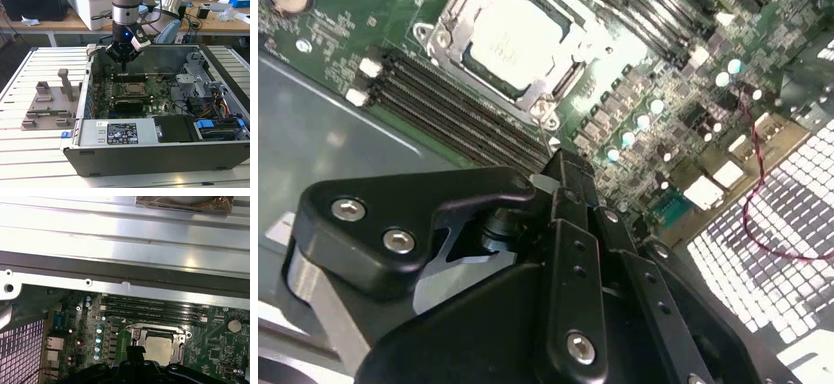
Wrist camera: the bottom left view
Give the range difference of the point at x=108, y=317 relative to the case wall located at x=125, y=271. Give it in inches. Leave out the unit.
Answer: 6.1
What is the distance between the camera and the point at x=11, y=372? Give it in inches. Leave out the unit.
Answer: 6.2
Compute the norm of the vector from the point at x=211, y=301 to the point at x=106, y=255. Give it in inches. Leave out the unit.
Answer: 8.3
